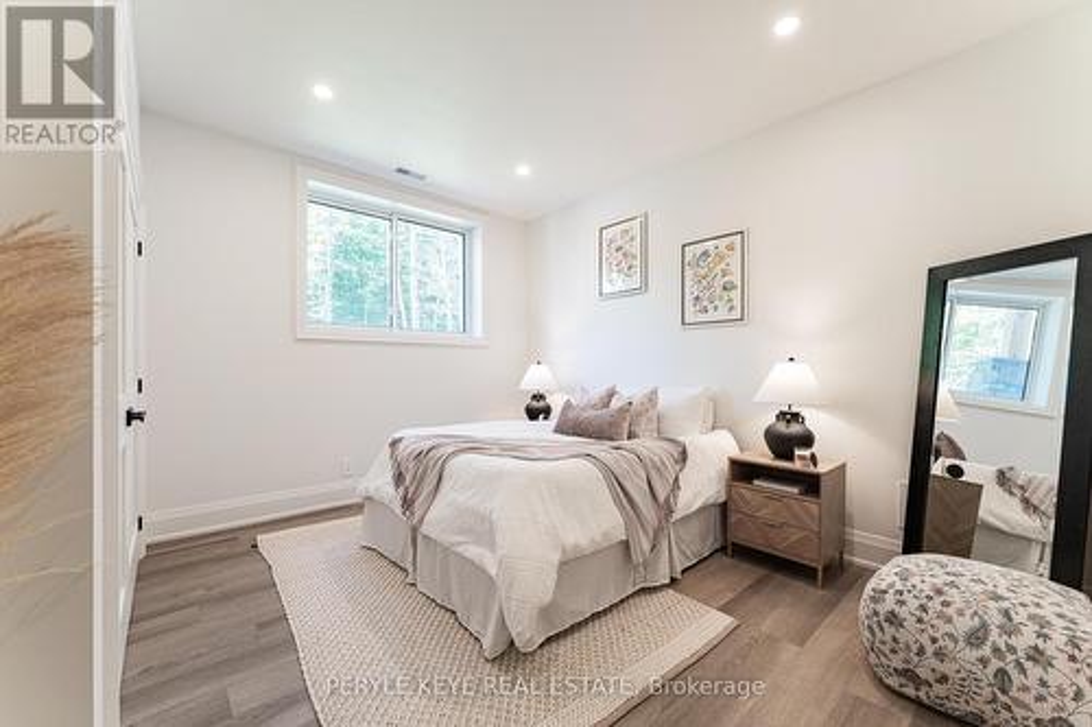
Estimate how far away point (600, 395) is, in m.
3.049
